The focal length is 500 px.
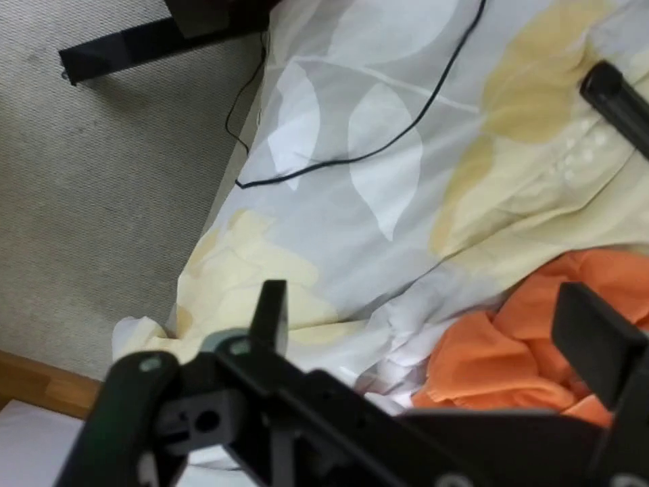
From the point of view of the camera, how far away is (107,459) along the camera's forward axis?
0.08 meters

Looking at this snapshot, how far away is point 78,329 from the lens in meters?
1.28

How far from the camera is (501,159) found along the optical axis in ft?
1.96

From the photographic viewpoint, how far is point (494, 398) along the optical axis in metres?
0.62

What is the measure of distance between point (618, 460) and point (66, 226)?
4.390 ft

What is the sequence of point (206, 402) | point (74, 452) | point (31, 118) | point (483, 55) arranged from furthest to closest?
point (31, 118) > point (483, 55) > point (206, 402) > point (74, 452)

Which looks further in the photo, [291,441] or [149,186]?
[149,186]

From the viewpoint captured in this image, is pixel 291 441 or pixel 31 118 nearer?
pixel 291 441

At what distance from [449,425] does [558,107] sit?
595mm

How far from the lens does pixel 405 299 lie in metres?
0.63

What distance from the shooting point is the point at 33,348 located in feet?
4.19

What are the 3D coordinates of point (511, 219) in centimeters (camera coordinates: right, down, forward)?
(24.3, -3.1, 64.6)

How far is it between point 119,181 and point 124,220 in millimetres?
96

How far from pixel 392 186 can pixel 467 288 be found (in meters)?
0.17

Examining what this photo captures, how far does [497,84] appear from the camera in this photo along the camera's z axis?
23.01 inches

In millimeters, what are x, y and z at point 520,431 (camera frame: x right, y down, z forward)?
(36, 34, 90)

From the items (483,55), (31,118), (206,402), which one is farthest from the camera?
(31,118)

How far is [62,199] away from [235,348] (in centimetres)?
126.4

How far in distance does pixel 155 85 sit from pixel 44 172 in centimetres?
33.7

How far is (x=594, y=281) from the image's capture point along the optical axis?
0.67 m

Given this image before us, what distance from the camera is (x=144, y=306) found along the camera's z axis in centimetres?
130.3

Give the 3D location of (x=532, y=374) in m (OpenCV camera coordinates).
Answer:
(0.254, 0.160, 0.606)
